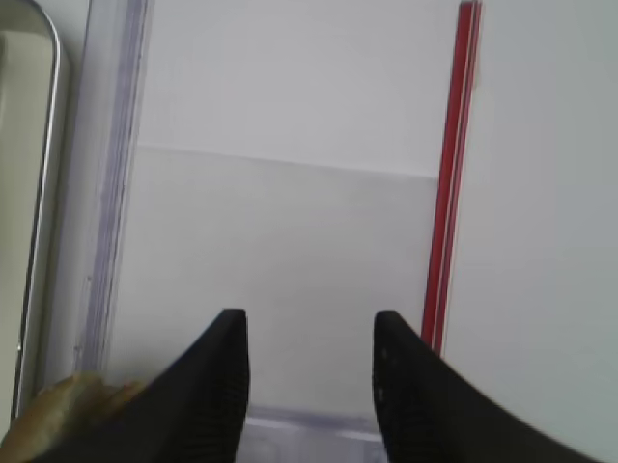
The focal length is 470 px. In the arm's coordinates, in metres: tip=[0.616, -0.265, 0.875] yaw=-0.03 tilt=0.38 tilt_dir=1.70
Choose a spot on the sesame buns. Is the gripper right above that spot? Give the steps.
Sesame buns: pixel (68, 406)
Where the gripper would land: (322, 267)
Offset right in the image ≈ -0.085 m
Offset up in the image ≈ -0.041 m
Image right, in the arm's axes = (cos(yaw), sin(yaw)) = (cos(-0.03), sin(-0.03)) = (1.000, -0.030)
Image up, in the arm's axes = (-sin(yaw), cos(yaw)) = (0.030, 1.000)
Move = offset right × image right + offset up × image up = -0.085 × (1.000, -0.030) + (-0.041) × (0.030, 1.000) = (-0.086, -0.038) m
Target = tip + move = (0.616, -0.265) + (-0.086, -0.038) = (0.530, -0.303) m
Distance to move = √((-0.086)² + (-0.038)²) = 0.094 m
Lined up (within 0.02 m)? 0.094 ≥ 0.02, so no
